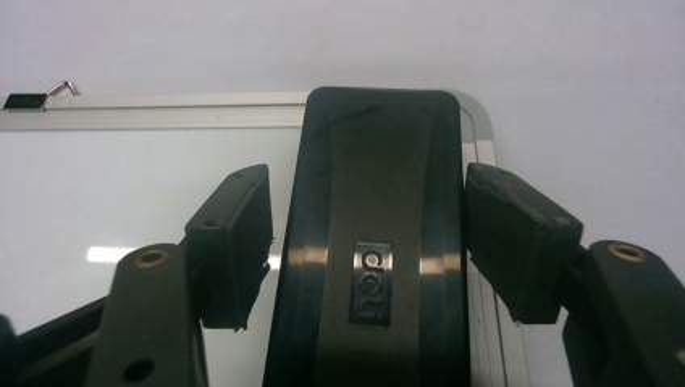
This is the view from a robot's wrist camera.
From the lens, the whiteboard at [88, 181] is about 6 inches away.
